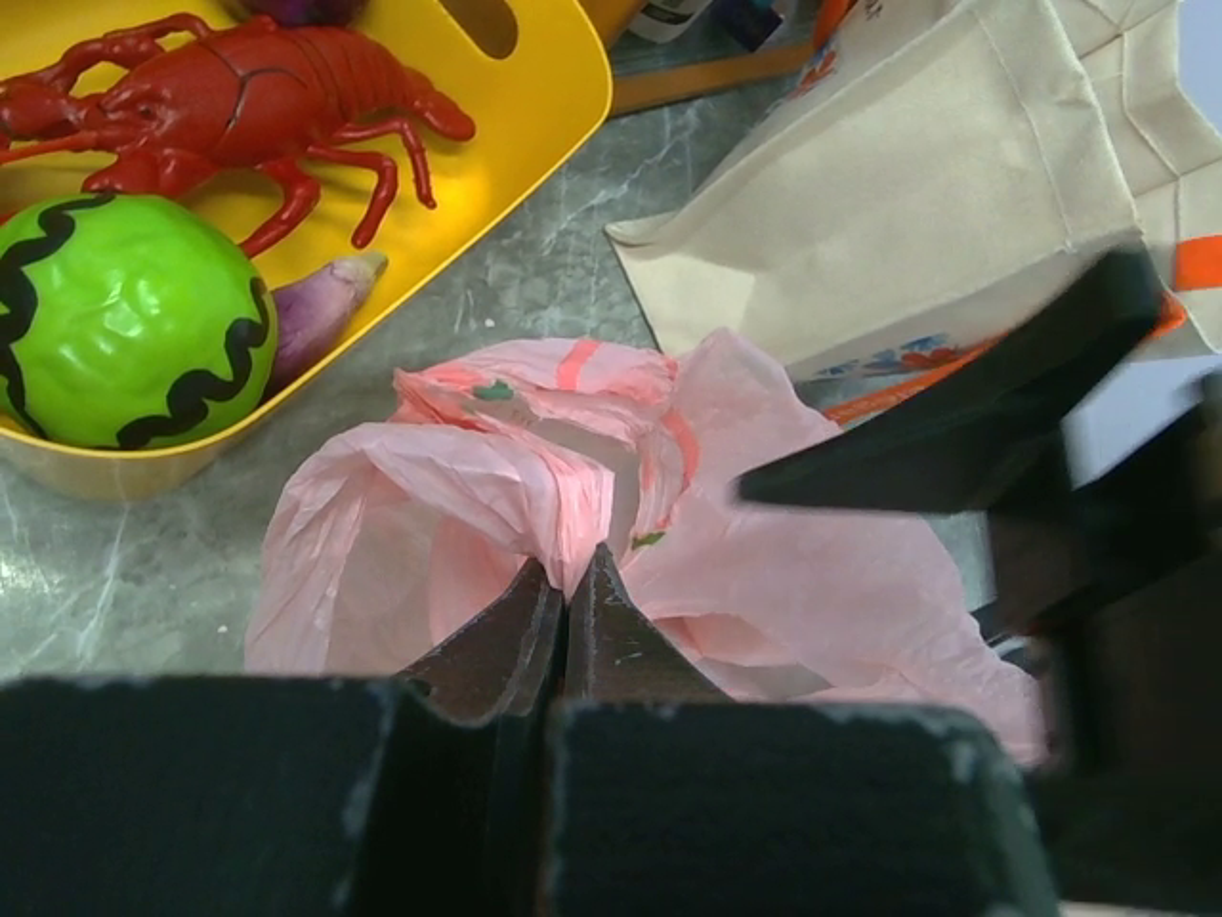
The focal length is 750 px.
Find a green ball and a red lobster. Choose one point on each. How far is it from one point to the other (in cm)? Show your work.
Green ball: pixel (125, 316), depth ≈ 19.7 cm
Red lobster: pixel (249, 96), depth ≈ 29.6 cm
Offset across the image ≈ 10.9 cm
Depth offset = 29.6 - 19.7 = 9.9 cm
Straight-line distance = √(offset across the image² + depth offset²) = √(10.9² + 9.9²) = 14.7 cm
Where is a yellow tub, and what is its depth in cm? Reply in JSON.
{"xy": [554, 86], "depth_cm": 37.5}
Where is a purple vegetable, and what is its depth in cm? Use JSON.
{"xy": [316, 316], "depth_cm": 32.9}
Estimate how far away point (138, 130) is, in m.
0.272
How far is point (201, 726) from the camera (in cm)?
3.3
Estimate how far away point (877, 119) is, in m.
0.379
